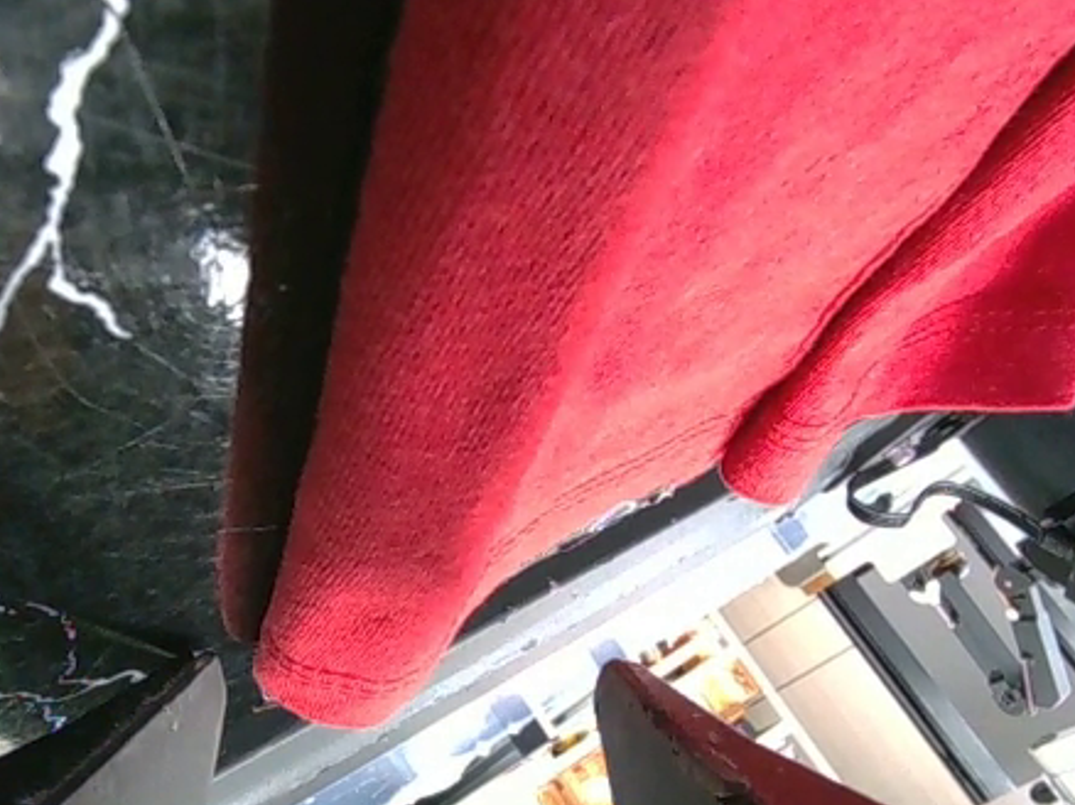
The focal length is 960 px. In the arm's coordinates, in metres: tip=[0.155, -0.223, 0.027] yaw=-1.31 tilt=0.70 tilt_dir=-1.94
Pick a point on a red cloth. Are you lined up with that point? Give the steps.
Red cloth: pixel (708, 204)
Spot straight below the gripper: (401, 670)
Offset right in the image ~ 0.047 m
Offset up in the image ~ 0.065 m
Image right, in the arm's axes = (cos(yaw), sin(yaw)) = (cos(-1.31), sin(-1.31)) = (0.258, -0.966)
Image up, in the arm's axes = (-sin(yaw), cos(yaw)) = (0.966, 0.258)
Move = offset right * image right + offset up * image up = 0.047 * (0.258, -0.966) + 0.065 * (0.966, 0.258) = (0.075, -0.029) m
Goal = tip + move = (0.155, -0.223) + (0.075, -0.029) = (0.230, -0.252) m
Length of the move = sqrt(0.075**2 + (-0.029)**2) = 0.080 m
Lined up (within 0.02 m)? 0.080 >= 0.02, so no
